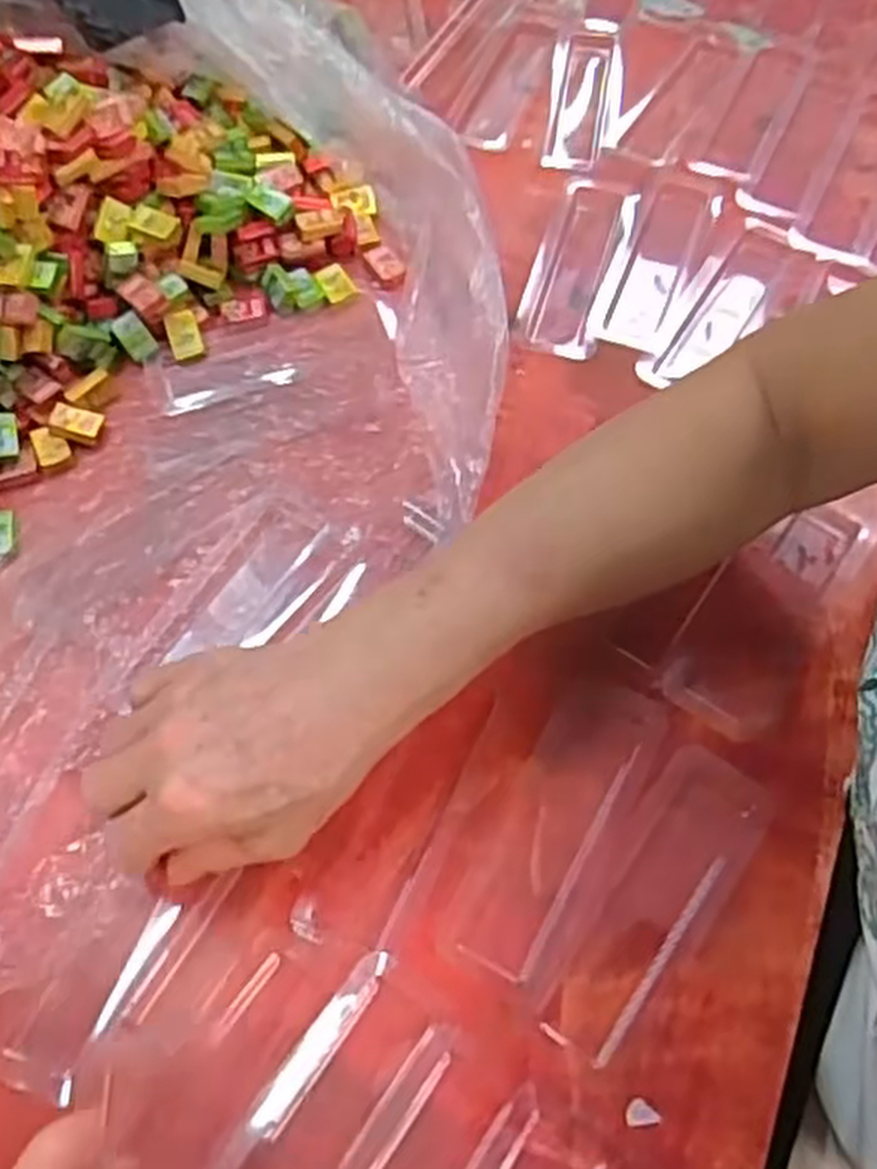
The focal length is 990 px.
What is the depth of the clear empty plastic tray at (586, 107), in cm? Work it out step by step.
Opposite edges: (589, 25), (574, 171)
Real size: about 9.6 cm
Size in pixels = sqrt((589 - 574)^2 + (171 - 25)^2) = 147 px
Depth = focal length * real size / size in pixels = 990 * 9.6 / 147 = 64.7 cm
